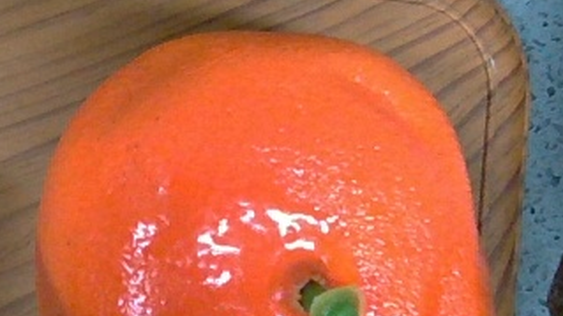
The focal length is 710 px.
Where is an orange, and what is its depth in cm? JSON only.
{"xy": [247, 173], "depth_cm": 9.2}
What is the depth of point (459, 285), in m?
0.096
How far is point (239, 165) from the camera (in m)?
0.092
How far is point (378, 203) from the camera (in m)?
0.093
